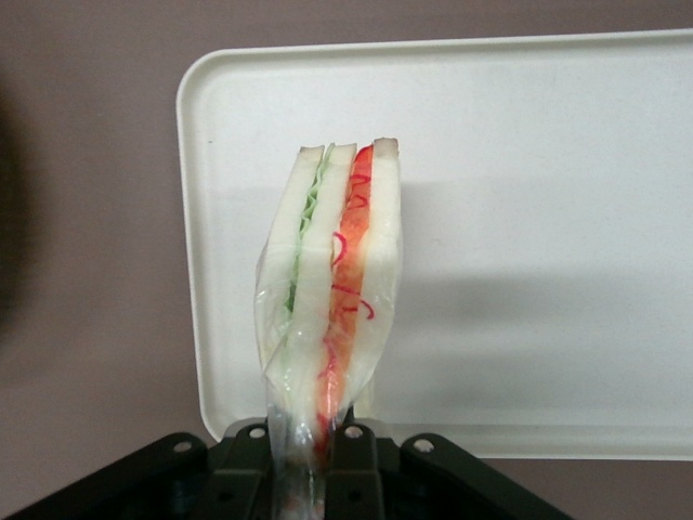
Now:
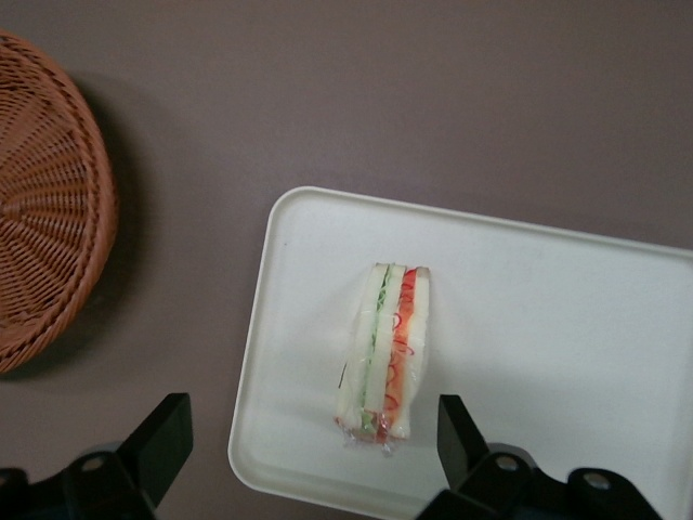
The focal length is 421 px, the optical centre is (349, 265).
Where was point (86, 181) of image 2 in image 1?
out of view
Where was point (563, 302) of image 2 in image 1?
[594, 139]
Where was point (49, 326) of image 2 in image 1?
out of view
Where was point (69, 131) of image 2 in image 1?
out of view
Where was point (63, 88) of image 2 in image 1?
out of view
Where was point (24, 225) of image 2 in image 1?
out of view
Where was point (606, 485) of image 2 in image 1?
on the gripper
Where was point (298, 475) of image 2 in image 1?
hidden
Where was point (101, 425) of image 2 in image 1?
[48, 416]
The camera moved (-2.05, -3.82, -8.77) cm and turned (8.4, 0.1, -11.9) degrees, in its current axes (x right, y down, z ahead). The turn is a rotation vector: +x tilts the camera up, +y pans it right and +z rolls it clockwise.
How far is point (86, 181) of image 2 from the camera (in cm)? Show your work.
Match in image 1: out of view, so can't triangulate
Depth by eye ≈ 37.1 cm
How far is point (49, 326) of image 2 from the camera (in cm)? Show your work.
Match in image 1: out of view, so can't triangulate
Depth by eye ≈ 33.2 cm
